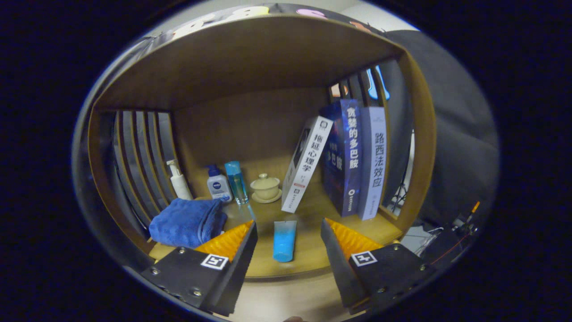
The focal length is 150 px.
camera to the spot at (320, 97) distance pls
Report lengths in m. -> 0.423m
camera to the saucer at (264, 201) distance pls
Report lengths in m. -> 0.379m
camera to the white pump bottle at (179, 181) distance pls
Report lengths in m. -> 0.333m
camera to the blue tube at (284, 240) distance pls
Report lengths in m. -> 0.215m
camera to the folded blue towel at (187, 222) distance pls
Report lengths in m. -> 0.222m
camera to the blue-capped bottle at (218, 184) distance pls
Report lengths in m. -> 0.385m
